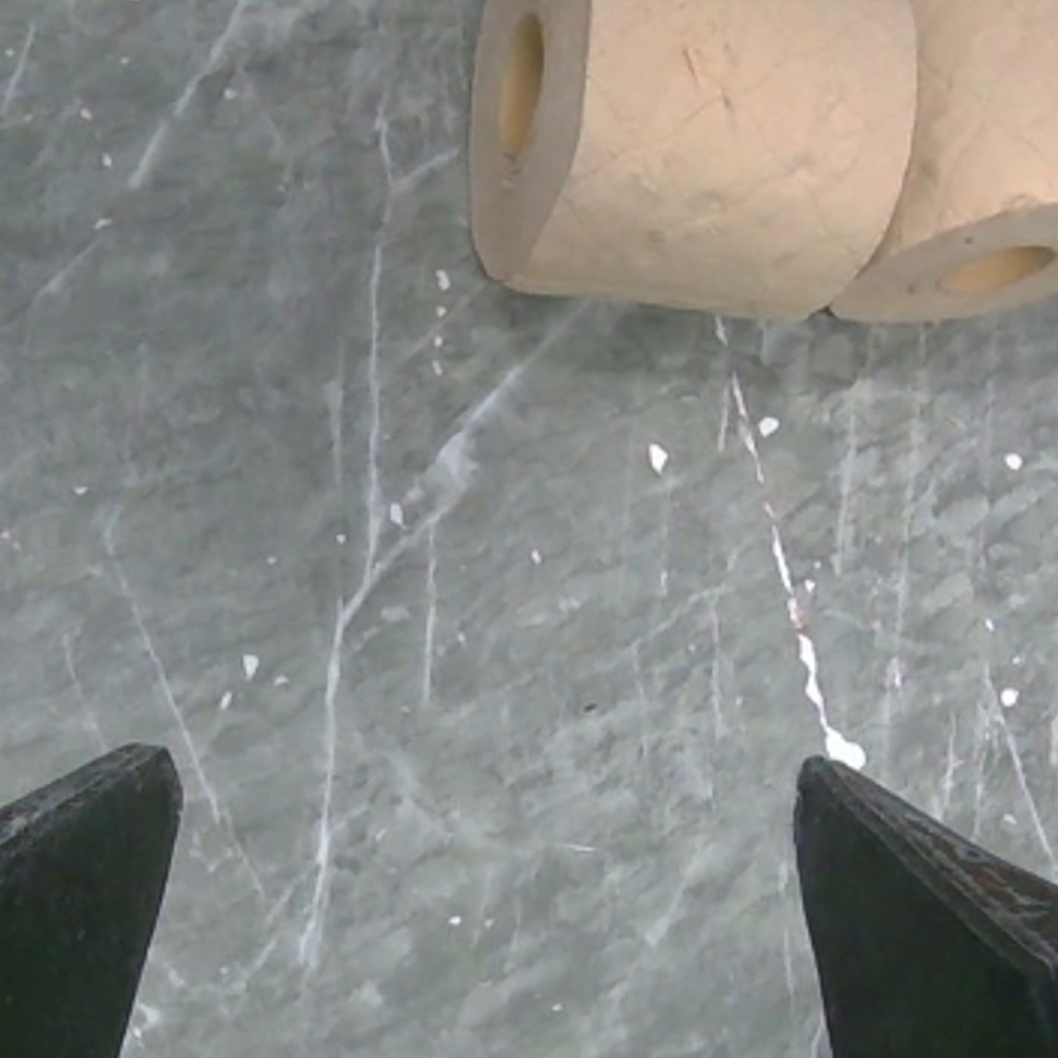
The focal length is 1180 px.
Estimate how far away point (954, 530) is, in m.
0.453
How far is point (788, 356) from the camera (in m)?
0.437
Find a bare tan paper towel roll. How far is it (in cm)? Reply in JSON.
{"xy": [695, 76], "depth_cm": 32.1}
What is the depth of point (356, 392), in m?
0.380
